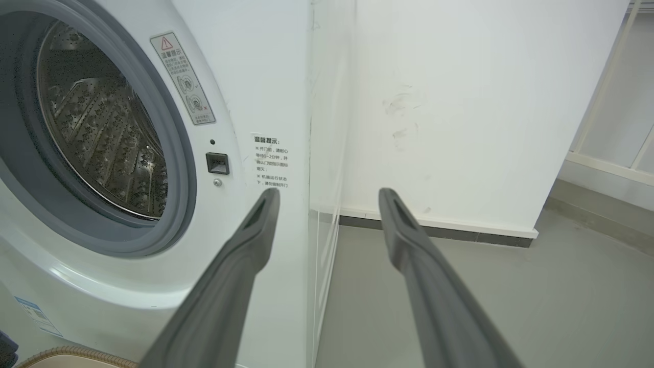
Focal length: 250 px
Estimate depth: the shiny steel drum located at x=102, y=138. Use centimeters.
58.0
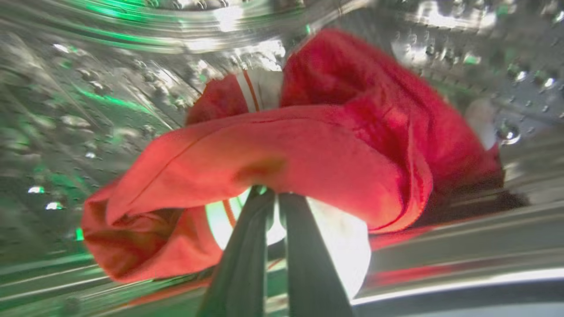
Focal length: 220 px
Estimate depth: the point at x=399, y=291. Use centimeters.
10.4
